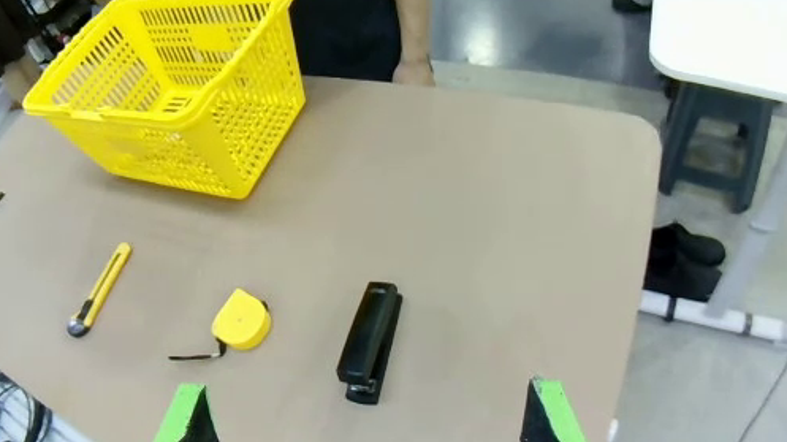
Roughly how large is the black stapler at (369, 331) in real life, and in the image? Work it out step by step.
True size: about 12.1 cm
Opposite edges: (353, 402), (382, 282)
Apparent size = sqrt((382 - 353)^2 + (402 - 282)^2) = 123 px
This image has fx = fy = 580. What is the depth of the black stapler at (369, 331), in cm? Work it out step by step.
Distance from the camera = focal length * true size / apparent size = 580 * 12.1 / 123 = 57.1 cm
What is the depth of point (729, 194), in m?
1.541
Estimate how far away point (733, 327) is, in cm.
128.3
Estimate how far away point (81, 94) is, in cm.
77.1
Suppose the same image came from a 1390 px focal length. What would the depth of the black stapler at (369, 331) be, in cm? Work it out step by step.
Distance from the camera = focal length * true size / apparent size = 1390 * 12.1 / 123 = 136.7 cm
